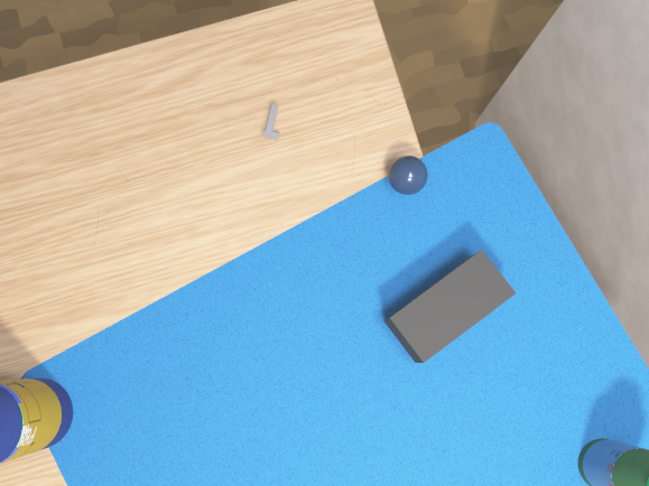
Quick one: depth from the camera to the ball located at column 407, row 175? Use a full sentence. The depth of the ball located at column 407, row 175 is 816 mm.
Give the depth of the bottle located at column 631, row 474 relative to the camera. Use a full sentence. By my estimate, the bottle located at column 631, row 474 is 702 mm from the camera.
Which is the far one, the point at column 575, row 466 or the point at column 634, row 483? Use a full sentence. In this photo, of the point at column 575, row 466 and the point at column 634, row 483, the more distant one is the point at column 575, row 466.
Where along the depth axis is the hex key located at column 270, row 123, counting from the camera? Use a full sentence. In this image, the depth of the hex key located at column 270, row 123 is roughly 855 mm.
